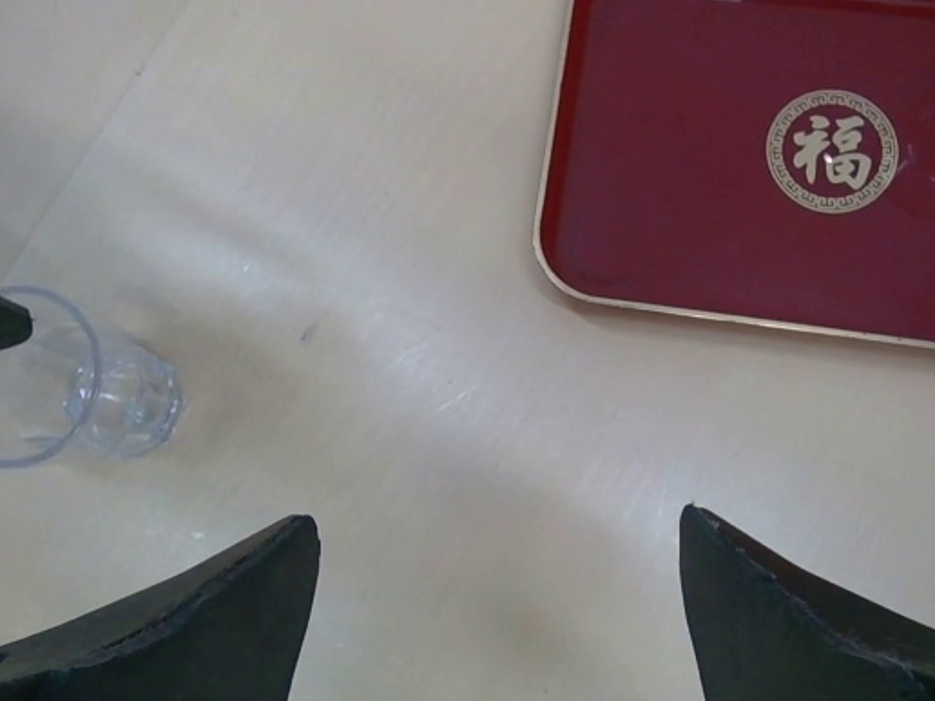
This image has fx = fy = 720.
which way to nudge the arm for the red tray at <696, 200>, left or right Relative to the gripper, the red tray at <696, 200> is on the right.
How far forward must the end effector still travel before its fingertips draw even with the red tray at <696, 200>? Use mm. The remaining forward travel before the fingers are even with the red tray at <696, 200> is 189 millimeters.
